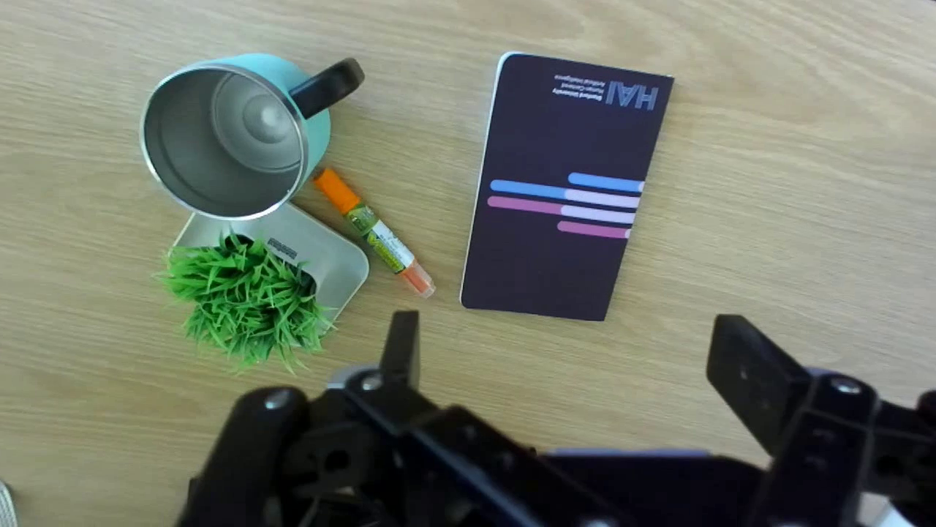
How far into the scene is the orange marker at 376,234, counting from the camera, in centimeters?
41.7 centimeters
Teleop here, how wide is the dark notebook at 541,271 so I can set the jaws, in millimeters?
131 millimeters
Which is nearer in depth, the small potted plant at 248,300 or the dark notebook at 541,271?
The small potted plant
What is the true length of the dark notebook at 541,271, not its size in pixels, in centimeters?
20.5 centimeters
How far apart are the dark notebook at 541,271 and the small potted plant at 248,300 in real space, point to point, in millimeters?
227 millimeters
